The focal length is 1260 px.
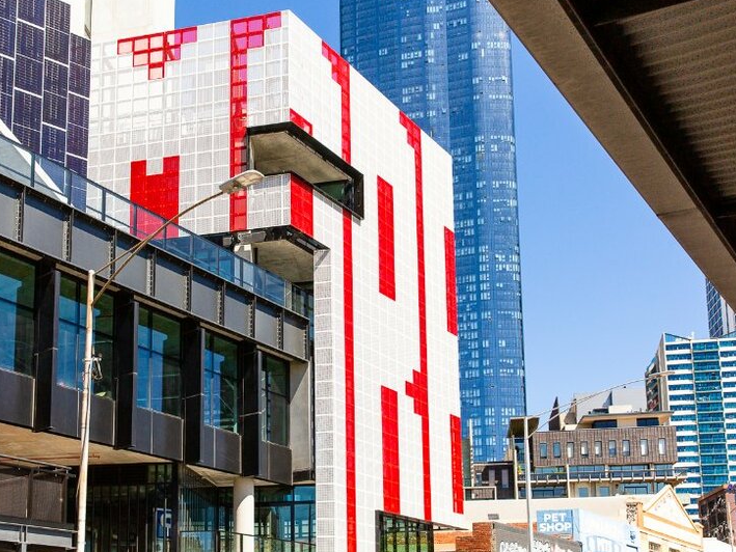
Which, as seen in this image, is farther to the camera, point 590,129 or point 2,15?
point 2,15

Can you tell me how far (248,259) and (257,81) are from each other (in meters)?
6.77

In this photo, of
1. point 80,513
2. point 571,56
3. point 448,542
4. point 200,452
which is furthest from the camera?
point 448,542

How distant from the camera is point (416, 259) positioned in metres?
55.5

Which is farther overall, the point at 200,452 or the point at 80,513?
the point at 200,452

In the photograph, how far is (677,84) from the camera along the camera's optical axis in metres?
8.46

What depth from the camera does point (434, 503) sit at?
53.9 metres

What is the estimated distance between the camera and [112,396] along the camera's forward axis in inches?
1373

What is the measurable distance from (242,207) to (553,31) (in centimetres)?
3865

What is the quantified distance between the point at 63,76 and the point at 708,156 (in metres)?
37.8

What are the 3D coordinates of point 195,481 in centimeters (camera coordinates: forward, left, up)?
(4028, 551, -659)

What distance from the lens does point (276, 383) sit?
144ft

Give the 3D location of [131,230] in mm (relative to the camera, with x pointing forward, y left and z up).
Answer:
(36124, 6790, 1296)

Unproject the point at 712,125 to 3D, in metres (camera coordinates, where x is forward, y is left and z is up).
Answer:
(9.07, -2.45, 1.07)

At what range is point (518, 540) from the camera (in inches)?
2454

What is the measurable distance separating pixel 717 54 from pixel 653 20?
2.28 ft

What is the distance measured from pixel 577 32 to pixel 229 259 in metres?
34.4

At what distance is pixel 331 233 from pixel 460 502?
16803 millimetres

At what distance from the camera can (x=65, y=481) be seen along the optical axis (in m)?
25.8

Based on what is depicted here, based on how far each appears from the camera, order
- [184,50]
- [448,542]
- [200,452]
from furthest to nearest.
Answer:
[448,542] → [184,50] → [200,452]

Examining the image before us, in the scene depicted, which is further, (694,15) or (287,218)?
(287,218)

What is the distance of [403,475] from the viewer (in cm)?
5083

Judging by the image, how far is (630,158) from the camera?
28.3 feet
